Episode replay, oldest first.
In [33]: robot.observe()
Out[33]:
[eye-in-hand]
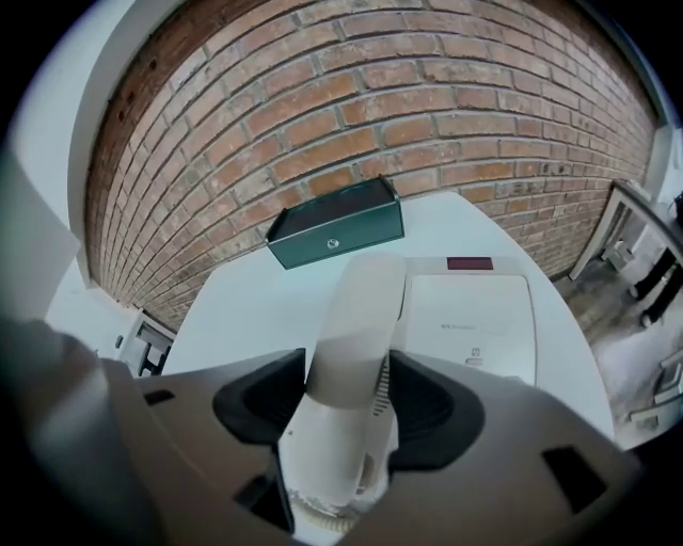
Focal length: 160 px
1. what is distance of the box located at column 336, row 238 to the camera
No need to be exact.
about 11 inches
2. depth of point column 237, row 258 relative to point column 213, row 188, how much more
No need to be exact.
about 7 inches
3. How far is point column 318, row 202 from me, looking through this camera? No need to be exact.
about 13 inches
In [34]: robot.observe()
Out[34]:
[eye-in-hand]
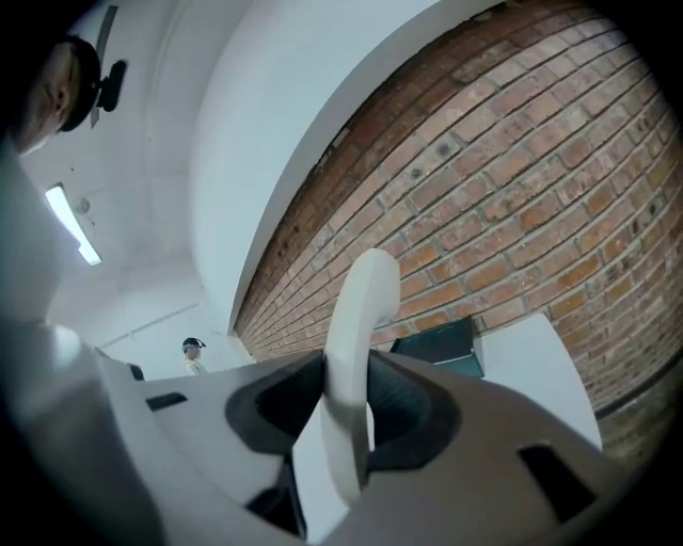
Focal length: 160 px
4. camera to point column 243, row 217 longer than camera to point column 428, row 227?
yes
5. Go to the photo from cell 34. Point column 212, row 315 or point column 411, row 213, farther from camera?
point column 212, row 315
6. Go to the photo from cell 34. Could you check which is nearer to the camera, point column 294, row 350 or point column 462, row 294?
point column 462, row 294
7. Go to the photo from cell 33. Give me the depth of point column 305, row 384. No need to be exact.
about 4 inches
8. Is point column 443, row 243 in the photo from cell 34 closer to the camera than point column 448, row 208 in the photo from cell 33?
no
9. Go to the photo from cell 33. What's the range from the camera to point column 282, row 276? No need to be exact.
about 13 inches
